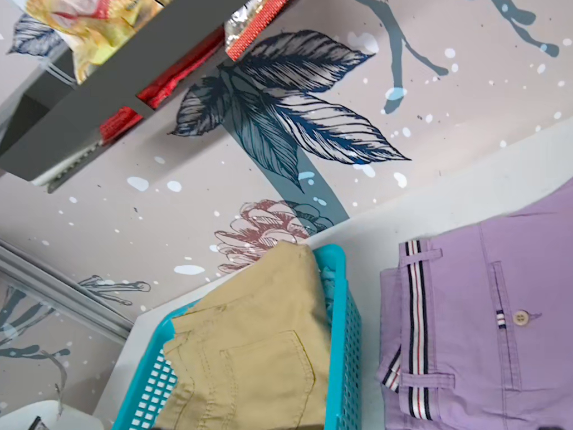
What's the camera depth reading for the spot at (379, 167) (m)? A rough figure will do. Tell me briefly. Looks like 0.61 m.
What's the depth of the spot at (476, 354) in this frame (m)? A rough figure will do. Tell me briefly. Somewhere near 0.34 m.
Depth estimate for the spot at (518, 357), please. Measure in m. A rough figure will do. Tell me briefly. Roughly 0.32 m.
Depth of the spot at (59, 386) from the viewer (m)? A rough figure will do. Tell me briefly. Approximately 0.83 m.
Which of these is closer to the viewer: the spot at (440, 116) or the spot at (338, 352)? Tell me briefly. The closer one is the spot at (338, 352).
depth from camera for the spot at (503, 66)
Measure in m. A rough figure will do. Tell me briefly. 0.48 m, roughly.
